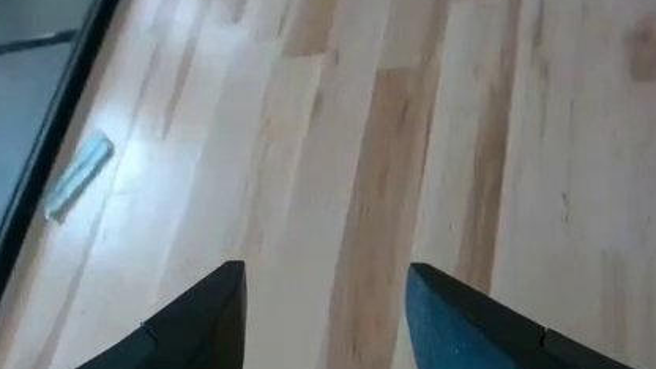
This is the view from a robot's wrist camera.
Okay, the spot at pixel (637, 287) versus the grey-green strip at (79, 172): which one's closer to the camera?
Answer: the spot at pixel (637, 287)
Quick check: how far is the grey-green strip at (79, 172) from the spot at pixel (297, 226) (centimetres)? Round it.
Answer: 24cm
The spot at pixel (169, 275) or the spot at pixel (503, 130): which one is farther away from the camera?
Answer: the spot at pixel (169, 275)
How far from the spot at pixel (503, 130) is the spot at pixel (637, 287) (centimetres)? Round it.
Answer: 11cm
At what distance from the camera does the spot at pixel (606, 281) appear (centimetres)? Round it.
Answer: 25cm
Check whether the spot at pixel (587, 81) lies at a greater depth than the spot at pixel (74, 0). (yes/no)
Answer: no
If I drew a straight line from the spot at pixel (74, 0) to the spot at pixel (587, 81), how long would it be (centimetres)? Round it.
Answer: 282cm
